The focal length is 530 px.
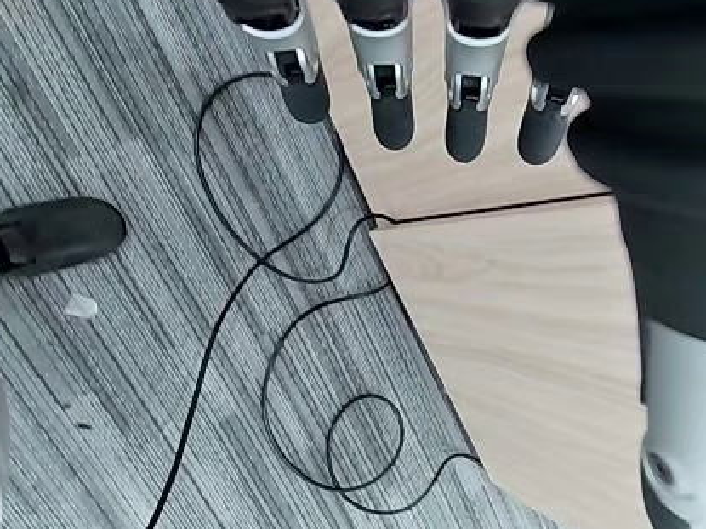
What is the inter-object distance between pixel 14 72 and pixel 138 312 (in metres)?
0.26

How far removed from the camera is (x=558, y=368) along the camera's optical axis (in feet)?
1.58

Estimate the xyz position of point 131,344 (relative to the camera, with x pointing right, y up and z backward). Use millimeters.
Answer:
(-239, -89, -627)

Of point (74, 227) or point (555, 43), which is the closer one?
point (555, 43)

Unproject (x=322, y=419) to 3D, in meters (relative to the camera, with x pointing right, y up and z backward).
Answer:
(-0.040, -0.207, -0.719)

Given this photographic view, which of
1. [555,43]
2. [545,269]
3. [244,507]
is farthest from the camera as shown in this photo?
[244,507]

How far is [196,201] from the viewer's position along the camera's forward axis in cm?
65.0

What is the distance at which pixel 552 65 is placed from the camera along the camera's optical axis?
2.55 inches

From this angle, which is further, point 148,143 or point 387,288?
point 387,288

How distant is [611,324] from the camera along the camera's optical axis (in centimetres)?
39.1

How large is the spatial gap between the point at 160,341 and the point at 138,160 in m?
0.20

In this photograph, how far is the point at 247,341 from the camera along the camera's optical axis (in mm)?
677

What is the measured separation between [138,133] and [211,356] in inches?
10.20

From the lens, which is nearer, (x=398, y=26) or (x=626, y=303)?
(x=398, y=26)

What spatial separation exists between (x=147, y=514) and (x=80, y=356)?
0.638 feet

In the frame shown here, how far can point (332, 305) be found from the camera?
2.366ft

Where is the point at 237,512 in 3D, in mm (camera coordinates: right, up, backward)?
(-140, -307, -674)

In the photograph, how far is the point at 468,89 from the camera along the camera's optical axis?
6.37 inches

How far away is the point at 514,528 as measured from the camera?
85.4 centimetres

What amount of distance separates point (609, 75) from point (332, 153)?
672mm

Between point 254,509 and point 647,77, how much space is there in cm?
72.4

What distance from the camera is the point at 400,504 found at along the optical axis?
770mm

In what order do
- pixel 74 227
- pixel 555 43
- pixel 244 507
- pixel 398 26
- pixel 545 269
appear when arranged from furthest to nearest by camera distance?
pixel 244 507 > pixel 74 227 > pixel 545 269 > pixel 398 26 > pixel 555 43
